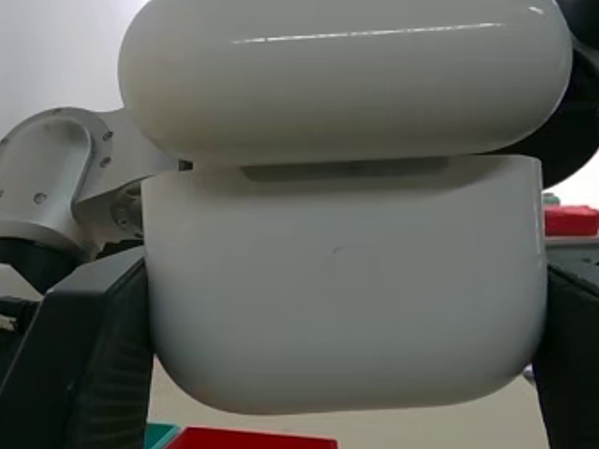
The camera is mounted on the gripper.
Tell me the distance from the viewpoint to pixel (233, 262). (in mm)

87mm

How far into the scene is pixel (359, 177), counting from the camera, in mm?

88mm

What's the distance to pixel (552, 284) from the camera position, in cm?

9.1cm

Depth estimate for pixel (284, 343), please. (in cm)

8.6cm

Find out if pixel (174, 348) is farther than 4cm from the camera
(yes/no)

yes

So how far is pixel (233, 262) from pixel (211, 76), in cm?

2.3cm

